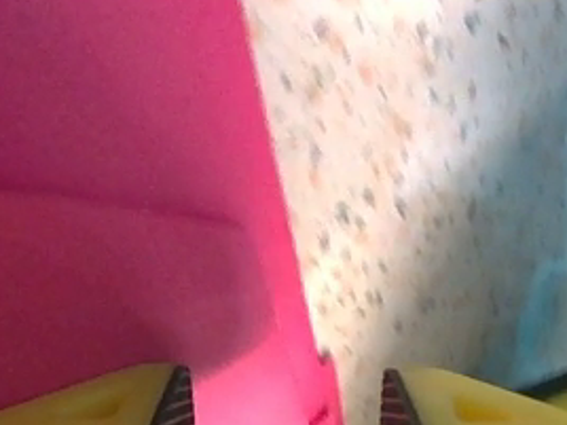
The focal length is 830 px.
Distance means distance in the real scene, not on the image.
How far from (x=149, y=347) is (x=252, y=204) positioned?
21 mm

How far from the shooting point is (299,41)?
0.103 m

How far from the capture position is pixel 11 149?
0.249ft

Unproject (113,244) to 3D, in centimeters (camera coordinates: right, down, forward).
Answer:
(-1.8, 0.3, 8.8)

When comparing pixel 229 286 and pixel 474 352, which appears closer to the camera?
pixel 229 286

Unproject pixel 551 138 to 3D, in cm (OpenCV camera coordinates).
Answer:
(5.4, -1.5, 16.7)

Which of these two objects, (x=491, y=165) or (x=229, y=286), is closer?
(x=229, y=286)

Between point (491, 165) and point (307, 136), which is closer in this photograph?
point (307, 136)

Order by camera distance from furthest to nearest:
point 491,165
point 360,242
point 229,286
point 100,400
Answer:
point 491,165, point 360,242, point 229,286, point 100,400

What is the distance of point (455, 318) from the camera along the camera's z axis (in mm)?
155

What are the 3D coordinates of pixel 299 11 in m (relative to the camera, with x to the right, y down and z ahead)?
(0.002, -0.025, 0.101)

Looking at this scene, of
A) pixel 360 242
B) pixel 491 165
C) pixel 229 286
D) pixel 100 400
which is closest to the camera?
pixel 100 400

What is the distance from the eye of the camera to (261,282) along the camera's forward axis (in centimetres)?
10.9

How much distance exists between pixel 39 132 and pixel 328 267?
0.055m

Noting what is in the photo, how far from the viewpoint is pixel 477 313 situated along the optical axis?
0.161m

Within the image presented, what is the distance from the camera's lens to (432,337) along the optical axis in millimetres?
150

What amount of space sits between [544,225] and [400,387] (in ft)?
0.327

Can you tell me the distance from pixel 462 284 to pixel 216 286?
66 mm

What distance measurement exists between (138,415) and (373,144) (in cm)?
5.7

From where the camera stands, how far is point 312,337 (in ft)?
0.398

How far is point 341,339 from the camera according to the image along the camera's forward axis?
12.8 centimetres

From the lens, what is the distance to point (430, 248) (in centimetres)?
14.1
